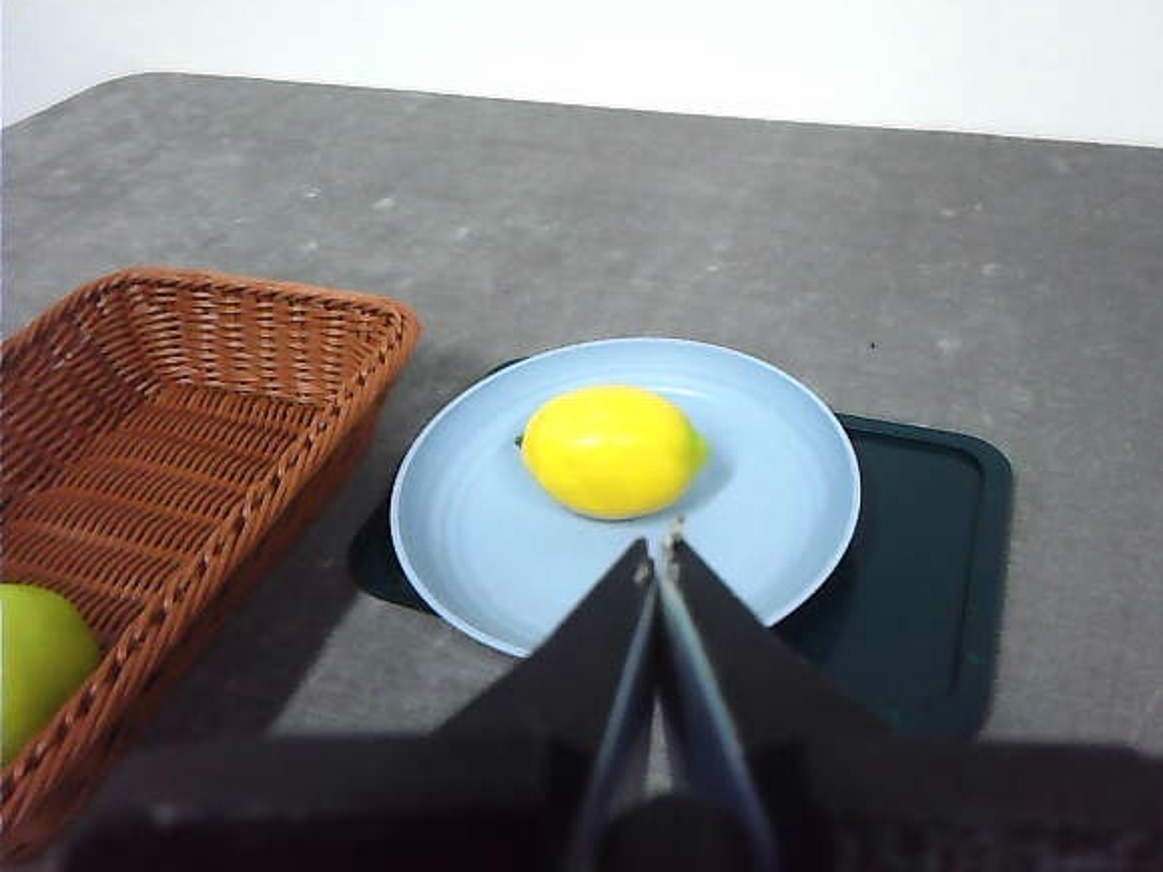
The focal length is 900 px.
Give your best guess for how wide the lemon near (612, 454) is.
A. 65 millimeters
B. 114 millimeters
A. 65 millimeters
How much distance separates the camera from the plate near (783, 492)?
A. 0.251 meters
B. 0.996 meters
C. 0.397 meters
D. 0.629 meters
C. 0.397 meters
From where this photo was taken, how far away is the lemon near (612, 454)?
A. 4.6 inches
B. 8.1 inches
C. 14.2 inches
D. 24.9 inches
C. 14.2 inches
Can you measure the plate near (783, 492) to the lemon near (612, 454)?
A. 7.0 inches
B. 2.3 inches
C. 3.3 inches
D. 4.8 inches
C. 3.3 inches
